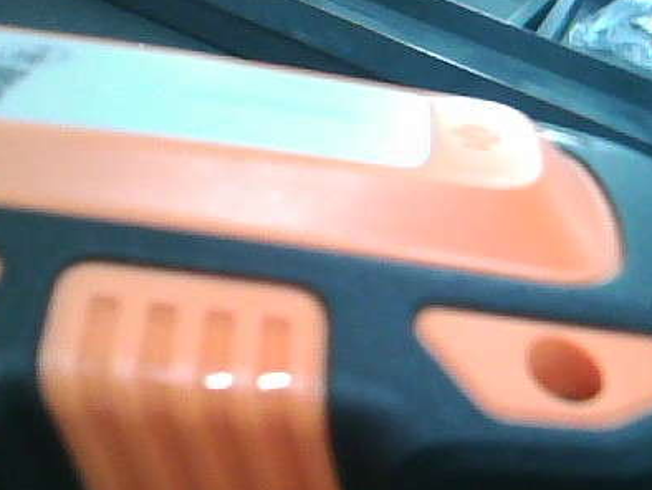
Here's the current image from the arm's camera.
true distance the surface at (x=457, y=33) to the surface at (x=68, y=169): 99.9 cm
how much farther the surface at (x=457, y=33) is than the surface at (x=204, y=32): 15.6 cm
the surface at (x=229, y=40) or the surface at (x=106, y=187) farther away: the surface at (x=229, y=40)
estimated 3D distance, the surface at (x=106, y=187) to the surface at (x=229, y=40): 81.7 cm
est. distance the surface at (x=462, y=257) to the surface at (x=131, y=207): 2.6 cm
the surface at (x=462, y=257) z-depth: 6.5 cm
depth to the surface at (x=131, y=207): 6.6 cm
